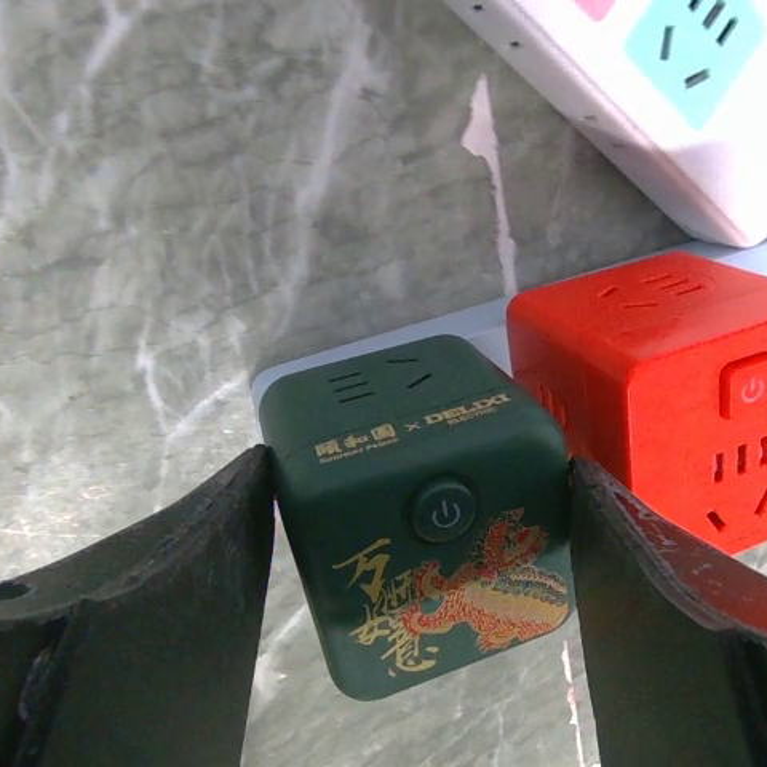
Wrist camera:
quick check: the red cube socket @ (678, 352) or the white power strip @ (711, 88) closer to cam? The red cube socket.
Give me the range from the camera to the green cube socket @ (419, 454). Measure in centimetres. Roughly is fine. 13 centimeters.
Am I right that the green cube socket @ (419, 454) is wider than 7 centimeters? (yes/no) No.
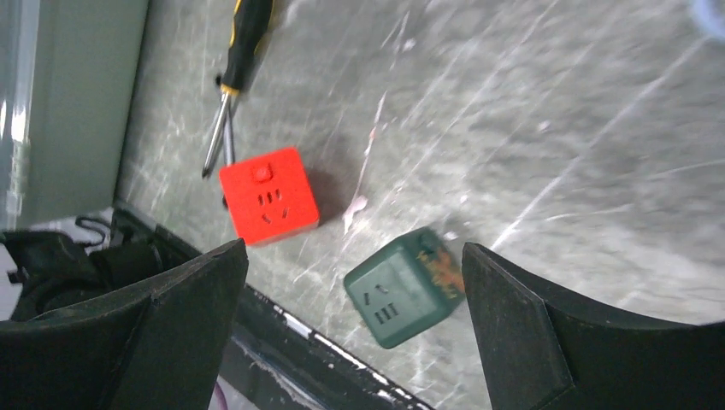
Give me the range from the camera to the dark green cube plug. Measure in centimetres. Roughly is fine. 23 centimeters.
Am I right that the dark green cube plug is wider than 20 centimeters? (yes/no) No.
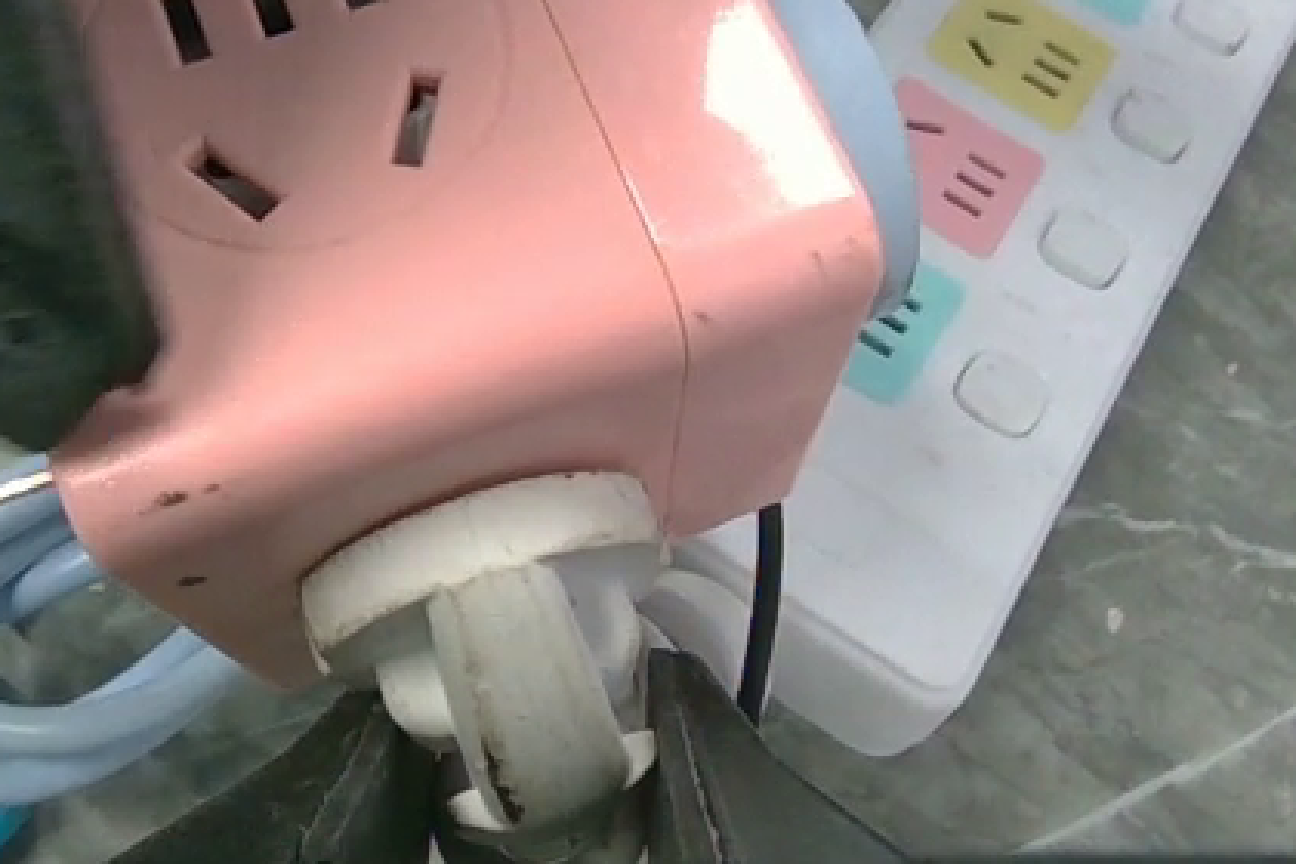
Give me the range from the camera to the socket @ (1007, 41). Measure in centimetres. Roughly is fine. 28 centimeters.
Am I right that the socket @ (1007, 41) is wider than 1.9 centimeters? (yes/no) Yes.
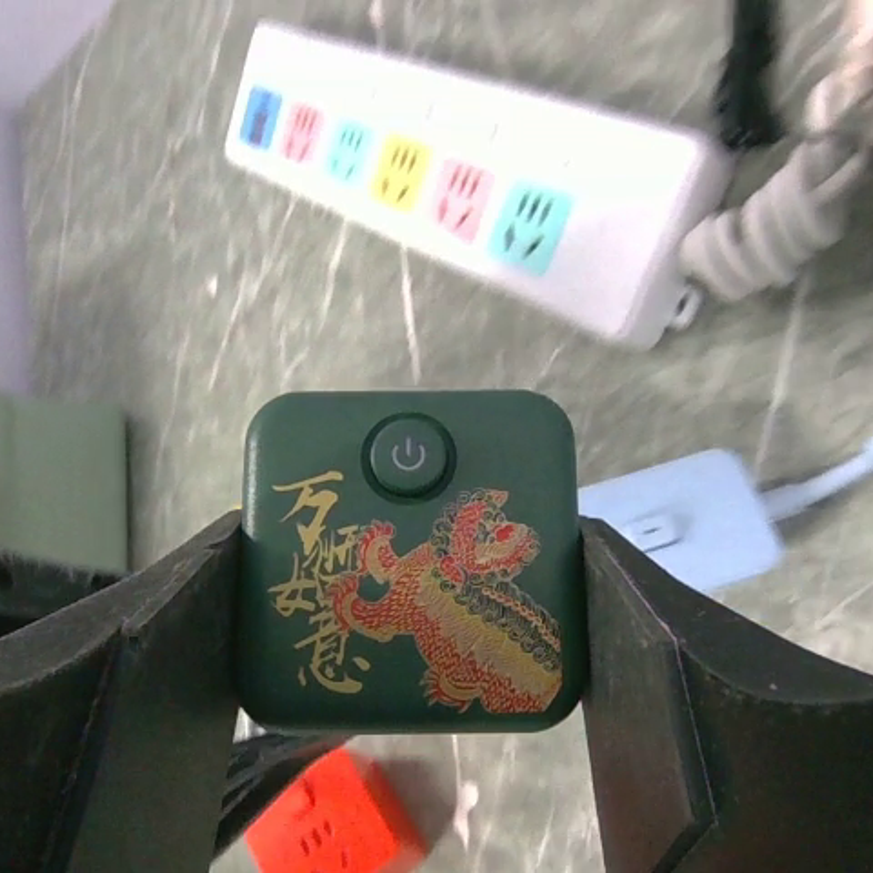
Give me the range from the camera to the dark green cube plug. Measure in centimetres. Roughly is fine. 12 centimeters.
